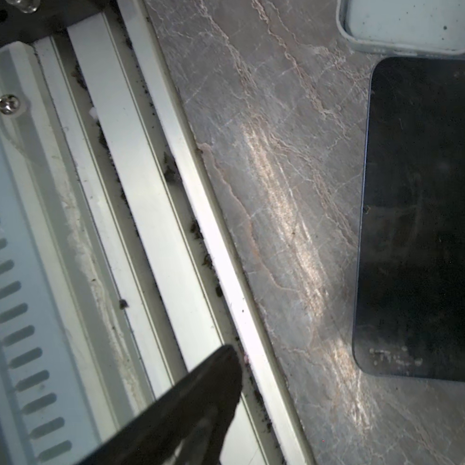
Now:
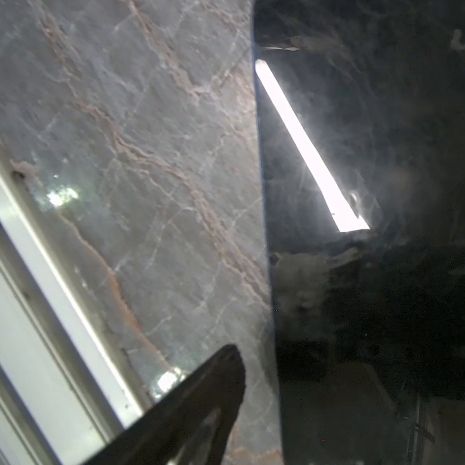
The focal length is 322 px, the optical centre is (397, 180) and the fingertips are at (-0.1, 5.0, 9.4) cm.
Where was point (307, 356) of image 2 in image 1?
[378, 272]
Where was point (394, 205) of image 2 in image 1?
[439, 181]
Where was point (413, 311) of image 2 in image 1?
[446, 244]
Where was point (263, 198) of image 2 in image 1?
[363, 173]
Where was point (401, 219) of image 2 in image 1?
[443, 189]
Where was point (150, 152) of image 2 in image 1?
[290, 144]
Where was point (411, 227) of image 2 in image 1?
[448, 194]
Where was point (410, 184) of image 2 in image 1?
[449, 170]
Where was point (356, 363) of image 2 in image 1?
[409, 277]
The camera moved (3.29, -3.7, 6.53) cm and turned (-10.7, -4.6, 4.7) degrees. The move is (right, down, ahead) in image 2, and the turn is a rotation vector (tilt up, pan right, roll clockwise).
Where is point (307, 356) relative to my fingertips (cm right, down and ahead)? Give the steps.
Match in image 1: (378, 272)
Lens distortion: small
Corrected for the turn = (378, 272) rotated by (10.7, 4.6, -4.7) degrees = (409, 210)
Disparity in y = 210 - 356 = -146 px
Pixels from centre = 210 - 180 = 30 px
Depth = (focal length × move down - pixels from centre × move ahead) / disparity = (322 × (-3.7) - 30 × 6.53) / (-146) = (-1191.4 - 195.9) / (-146) = -1387.3 / (-146) = 9.5 cm
Right of the camera ≈ -2.7 cm
Down from the camera ≈ 4.9 cm
From the fingertips = (right, down, depth) - fingertips = (-2.7, 4.9, 9.5) - (-0.1, 5.0, 9.4) = (-2.6, -0.1, 0.1) cm
Is that point where the fingertips would close? maybe
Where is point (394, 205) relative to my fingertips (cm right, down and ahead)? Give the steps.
Match in image 1: (439, 181)
Lens distortion: small
Corrected for the turn = (439, 181) rotated by (10.7, 4.6, -4.7) degrees = (464, 115)
Disparity in y = 115 - 205 = -90 px
Pixels from centre = 115 - 180 = -65 px
Depth = (focal length × move down - pixels from centre × move ahead) / disparity = (322 × (-3.7) - (-65) × 6.53) / (-90) = (-1191.4 - (-424.45)) / (-90) = -766.95 / (-90) = 8.5 cm
Right of the camera = (x - centre x) × depth / focal length = (394 - 397) × 8.5 / 322 = -0.1 cm
Down from the camera = (y - centre y) × depth / focal length = (205 - 180) × 8.5 / 322 = 0.7 cm
From the fingertips = (right, down, depth) - fingertips = (-0.1, 0.7, 8.5) - (-0.1, 5.0, 9.4) = (0.0, -4.3, -0.9) cm
Is that point where the fingertips would close? no
